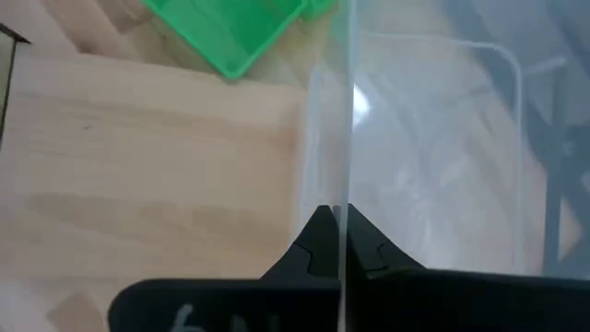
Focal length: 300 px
Estimate the camera's range to the spot at <218, 132>.
28.8 centimetres
What's the spatial distance between the spot at <218, 132> and the spot at <240, 214>?
8.2 centimetres
Checking: how far is the spot at <149, 247> from my camera right now?
27.1 centimetres
Give me the depth of the spot at <240, 214>.
29.0 centimetres
Looking at this photo, what's the depth of the spot at <463, 238>?
26.8 centimetres
distance from camera to the spot at <17, 211>?
24.8 centimetres
camera to the spot at <168, 160> distance pls
27.6 centimetres
What's the depth to the spot at <411, 111>?
25.3 centimetres
